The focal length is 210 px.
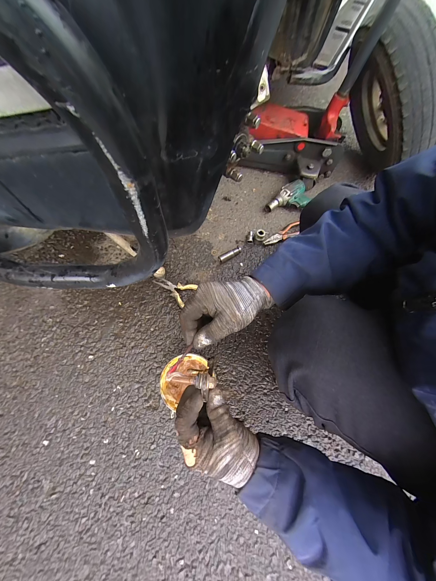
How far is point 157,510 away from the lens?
44.6 cm

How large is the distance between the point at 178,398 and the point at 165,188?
47.1 cm

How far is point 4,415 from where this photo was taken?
49.4cm

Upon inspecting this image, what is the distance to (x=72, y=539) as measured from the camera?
42.4 centimetres

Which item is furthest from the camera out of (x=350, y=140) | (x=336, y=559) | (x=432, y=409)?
(x=350, y=140)

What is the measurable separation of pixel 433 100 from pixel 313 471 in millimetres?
889

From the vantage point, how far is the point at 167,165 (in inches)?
6.70

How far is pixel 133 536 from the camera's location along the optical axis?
42.9 cm

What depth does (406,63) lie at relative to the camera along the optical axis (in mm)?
523

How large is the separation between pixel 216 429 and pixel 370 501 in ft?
0.58

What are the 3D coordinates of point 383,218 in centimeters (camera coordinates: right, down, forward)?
(20.3, -8.9, 25.6)

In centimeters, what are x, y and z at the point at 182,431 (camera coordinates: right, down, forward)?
(-4.0, 16.0, 23.5)

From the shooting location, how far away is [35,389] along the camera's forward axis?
1.698ft

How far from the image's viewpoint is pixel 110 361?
0.55 meters

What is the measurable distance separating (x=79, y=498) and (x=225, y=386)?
0.38 m

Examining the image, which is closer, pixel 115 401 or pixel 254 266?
pixel 115 401

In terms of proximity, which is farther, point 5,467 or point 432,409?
point 5,467

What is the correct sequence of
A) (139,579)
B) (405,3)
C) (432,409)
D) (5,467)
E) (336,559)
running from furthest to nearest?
(405,3) → (5,467) → (139,579) → (336,559) → (432,409)

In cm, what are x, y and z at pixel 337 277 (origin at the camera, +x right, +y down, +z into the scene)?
(16.4, -1.7, 28.5)

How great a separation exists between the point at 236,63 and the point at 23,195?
0.22 m

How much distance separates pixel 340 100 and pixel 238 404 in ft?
3.24

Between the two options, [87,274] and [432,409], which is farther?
[87,274]

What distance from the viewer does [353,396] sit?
0.21m
